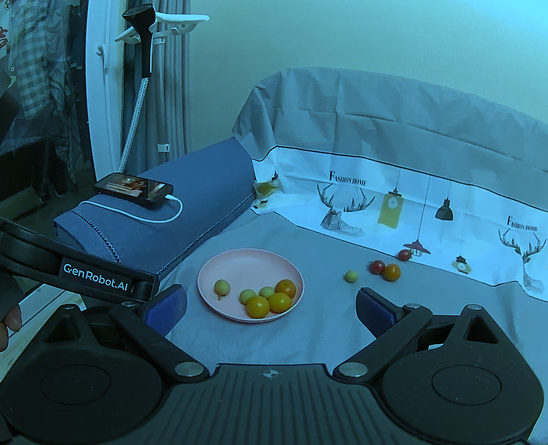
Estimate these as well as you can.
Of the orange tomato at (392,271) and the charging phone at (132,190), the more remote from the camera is the orange tomato.
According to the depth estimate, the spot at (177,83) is 102.5 centimetres from the camera.
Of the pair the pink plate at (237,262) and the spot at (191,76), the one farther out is the spot at (191,76).
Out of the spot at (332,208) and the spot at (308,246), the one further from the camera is the spot at (332,208).
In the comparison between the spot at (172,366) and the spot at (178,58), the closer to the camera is the spot at (172,366).
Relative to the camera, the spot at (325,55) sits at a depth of 83.5 centimetres.
